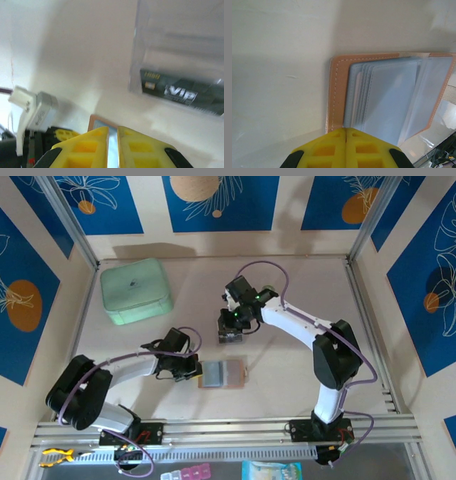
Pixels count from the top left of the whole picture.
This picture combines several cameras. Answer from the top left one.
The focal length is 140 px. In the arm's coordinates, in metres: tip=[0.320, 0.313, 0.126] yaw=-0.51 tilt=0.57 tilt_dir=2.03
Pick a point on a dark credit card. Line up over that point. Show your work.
Dark credit card: pixel (175, 93)
Spot straight below the gripper: (150, 97)
Offset right in the image ≈ 0.032 m
Offset up in the image ≈ 0.014 m
Image right, in the arm's axes = (cos(yaw), sin(yaw)) = (cos(-0.51), sin(-0.51)) = (0.873, -0.488)
Image up, in the arm's axes = (-sin(yaw), cos(yaw)) = (0.488, 0.873)
Move = offset right × image right + offset up × image up = 0.032 × (0.873, -0.488) + 0.014 × (0.488, 0.873) = (0.035, -0.003) m
New position = tip + move = (0.320, 0.313) + (0.035, -0.003) = (0.355, 0.310) m
Distance to move = √(0.035² + (-0.003)²) = 0.035 m
Already lined up (within 0.02 m)? 0.035 ≥ 0.02, so no
